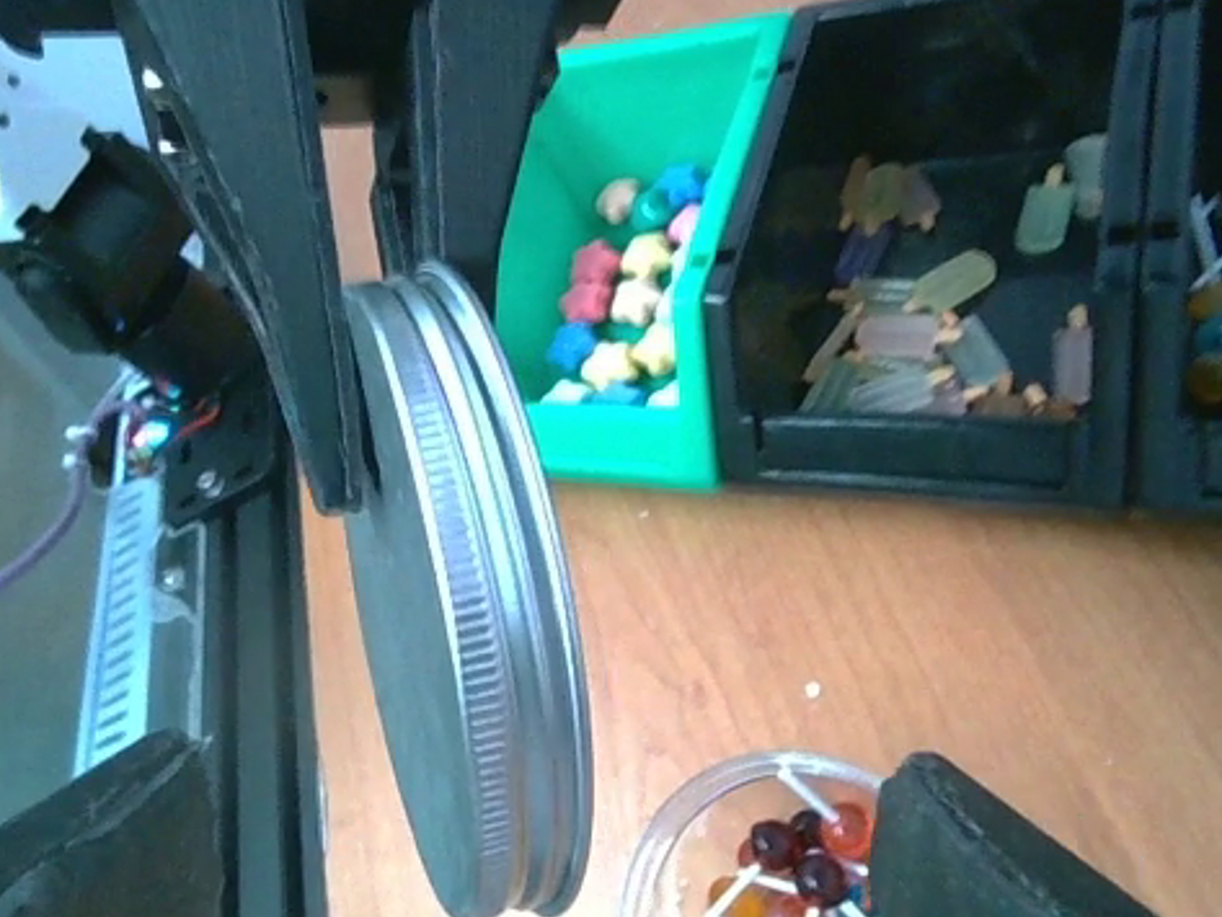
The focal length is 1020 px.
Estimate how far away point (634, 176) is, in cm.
46.8
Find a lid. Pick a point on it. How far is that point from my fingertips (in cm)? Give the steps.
Where the fingertips would meet: at (552, 804), depth: about 9.5 cm
Lid: at (455, 548), depth: about 10.0 cm
Forward = object depth - fingertip depth = 10.0 - 9.5 = 0.5 cm
Right of the fingertips: about -0.9 cm
Down from the fingertips: about -2.4 cm
Straight-line distance = sqrt(forward^2 + right^2 + down^2) = sqrt(0.5^2 + (-0.9)^2 + (-2.4)^2) = 2.6 cm
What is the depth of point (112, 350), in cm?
49.7
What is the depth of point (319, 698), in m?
0.408
